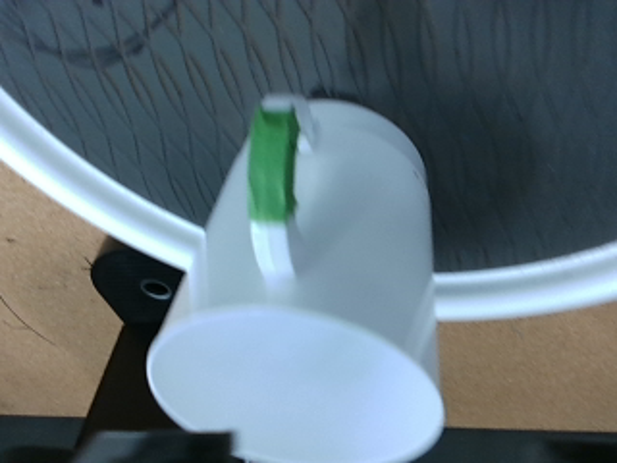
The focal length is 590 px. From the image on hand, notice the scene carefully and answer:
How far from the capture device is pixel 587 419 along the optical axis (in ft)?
2.173

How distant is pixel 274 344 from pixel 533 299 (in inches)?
3.78

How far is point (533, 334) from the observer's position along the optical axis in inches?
21.92

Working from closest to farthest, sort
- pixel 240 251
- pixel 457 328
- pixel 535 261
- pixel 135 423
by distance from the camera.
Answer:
pixel 240 251 < pixel 535 261 < pixel 135 423 < pixel 457 328

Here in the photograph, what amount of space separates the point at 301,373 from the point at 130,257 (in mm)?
356

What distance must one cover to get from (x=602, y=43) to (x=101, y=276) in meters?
0.471

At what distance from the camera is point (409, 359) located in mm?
125

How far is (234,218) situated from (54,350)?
25.89 inches

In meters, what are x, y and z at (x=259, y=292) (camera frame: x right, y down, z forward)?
(-0.012, 0.013, 0.124)

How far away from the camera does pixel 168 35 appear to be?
0.172 metres

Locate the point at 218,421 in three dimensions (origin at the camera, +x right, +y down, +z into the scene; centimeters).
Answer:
(-2.8, 5.4, 16.8)

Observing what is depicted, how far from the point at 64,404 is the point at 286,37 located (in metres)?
0.816

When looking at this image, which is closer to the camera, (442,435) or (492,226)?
(492,226)

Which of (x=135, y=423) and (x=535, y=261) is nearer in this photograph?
(x=535, y=261)

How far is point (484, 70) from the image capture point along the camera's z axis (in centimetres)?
16.6

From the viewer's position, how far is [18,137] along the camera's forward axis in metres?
0.200

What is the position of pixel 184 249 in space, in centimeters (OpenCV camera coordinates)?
(-5.1, 0.7, 22.6)

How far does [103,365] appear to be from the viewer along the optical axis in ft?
2.400

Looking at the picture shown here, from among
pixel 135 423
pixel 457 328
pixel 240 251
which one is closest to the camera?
pixel 240 251

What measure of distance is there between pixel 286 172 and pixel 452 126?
8.3 centimetres

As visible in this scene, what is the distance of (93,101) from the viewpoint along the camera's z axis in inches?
7.59

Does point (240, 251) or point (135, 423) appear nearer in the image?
point (240, 251)

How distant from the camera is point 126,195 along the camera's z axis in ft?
0.719
